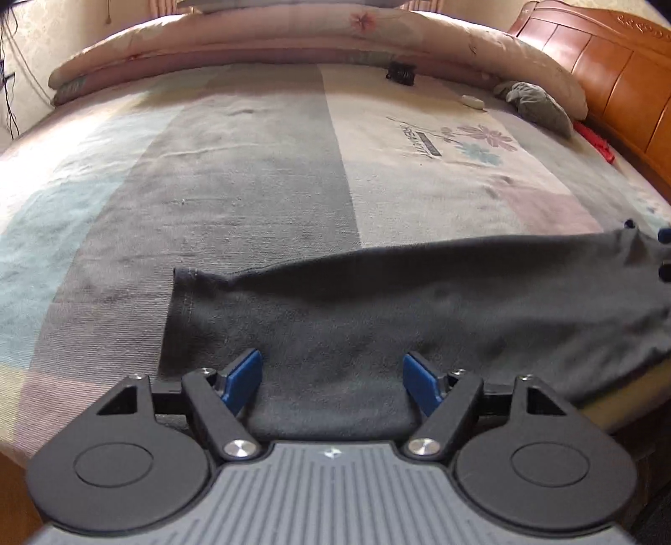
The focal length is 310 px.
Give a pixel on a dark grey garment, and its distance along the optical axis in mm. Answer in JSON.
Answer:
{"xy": [420, 302], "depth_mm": 185}

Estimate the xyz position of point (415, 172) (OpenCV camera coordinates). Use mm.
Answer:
(87, -115, 304)

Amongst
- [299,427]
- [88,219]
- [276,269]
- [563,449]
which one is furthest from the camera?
[88,219]

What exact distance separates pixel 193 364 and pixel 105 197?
8.96 inches

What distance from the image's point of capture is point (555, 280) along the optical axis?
20.5 centimetres

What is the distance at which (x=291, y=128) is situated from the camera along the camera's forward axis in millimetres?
356

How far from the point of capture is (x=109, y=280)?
0.605 ft

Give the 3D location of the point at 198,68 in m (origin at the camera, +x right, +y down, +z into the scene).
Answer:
(-0.370, -0.595, 0.657)

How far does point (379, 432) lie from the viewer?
13.4 cm

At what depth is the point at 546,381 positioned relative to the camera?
152 millimetres

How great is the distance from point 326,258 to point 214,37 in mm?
845

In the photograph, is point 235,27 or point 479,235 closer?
point 479,235

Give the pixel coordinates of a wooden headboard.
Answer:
(608, 63)

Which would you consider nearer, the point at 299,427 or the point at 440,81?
the point at 299,427

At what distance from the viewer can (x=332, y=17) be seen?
590 millimetres

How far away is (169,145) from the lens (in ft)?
1.051

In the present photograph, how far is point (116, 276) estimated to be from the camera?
0.615 ft

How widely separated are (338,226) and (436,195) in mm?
112

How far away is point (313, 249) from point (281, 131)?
0.214 metres
